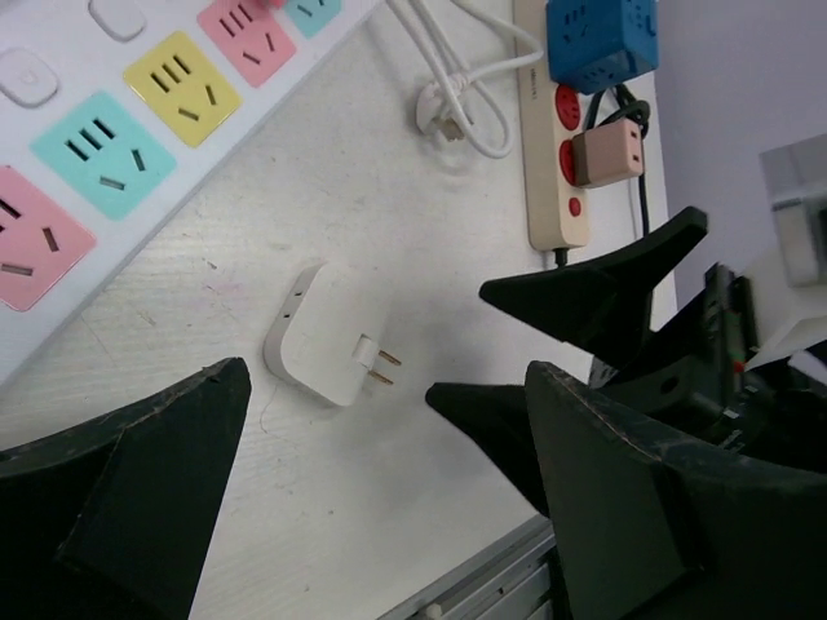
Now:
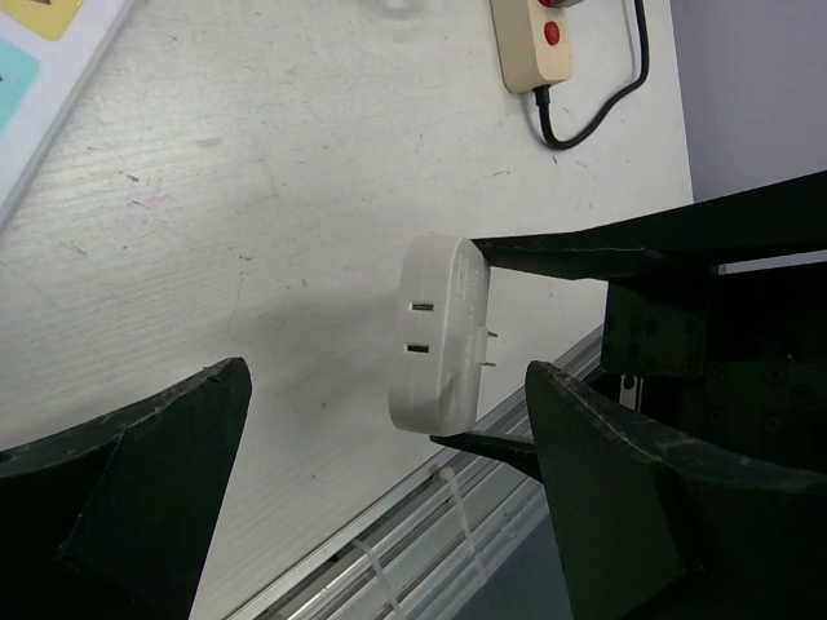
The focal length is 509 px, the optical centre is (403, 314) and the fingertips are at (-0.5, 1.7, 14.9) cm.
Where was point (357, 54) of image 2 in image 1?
[413, 197]
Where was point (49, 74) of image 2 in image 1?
[182, 171]
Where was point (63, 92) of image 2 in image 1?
[187, 187]
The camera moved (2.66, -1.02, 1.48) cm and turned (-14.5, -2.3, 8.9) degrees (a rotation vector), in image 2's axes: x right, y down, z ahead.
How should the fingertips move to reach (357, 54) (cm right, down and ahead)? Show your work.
In image 1: (413, 197)
Lens distortion: small
With the camera's turn undone = (413, 197) rotated by (14.5, 2.3, -8.9) degrees = (405, 48)
Disparity in x = 405 - 357 = 48 px
Pixels from centre = 405 - 403 = 2 px
Depth = (focal length * move right - pixels from centre * move ahead) / disparity = (509 * 2.66 - 2 * 1.48) / 48 = (1353.94 - 2.96) / 48 = 1350.98 / 48 = 28.1 cm
Right of the camera ≈ -2.6 cm
Down from the camera ≈ -14.5 cm
From the fingertips = (right, down, depth) - fingertips = (-2.6, -14.5, 28.1) - (-0.5, 1.7, 14.9) = (-2.1, -16.2, 13.2) cm
Is that point where the fingertips would close? no
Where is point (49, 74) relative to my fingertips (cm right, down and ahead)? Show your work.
In image 1: (182, 171)
Lens distortion: small
With the camera's turn undone = (182, 171) rotated by (14.5, 2.3, -8.9) degrees = (153, 62)
Disparity in x = 153 - 49 = 104 px
Pixels from centre = 153 - 403 = -250 px
Depth = (focal length * move right - pixels from centre * move ahead) / disparity = (509 * 2.66 - (-250) * 1.48) / 104 = (1353.94 - (-370)) / 104 = 1723.94 / 104 = 16.6 cm
Right of the camera ≈ -11.7 cm
Down from the camera ≈ -7.9 cm
From the fingertips = (right, down, depth) - fingertips = (-11.7, -7.9, 16.6) - (-0.5, 1.7, 14.9) = (-11.2, -9.6, 1.7) cm
Is that point where the fingertips would close? no
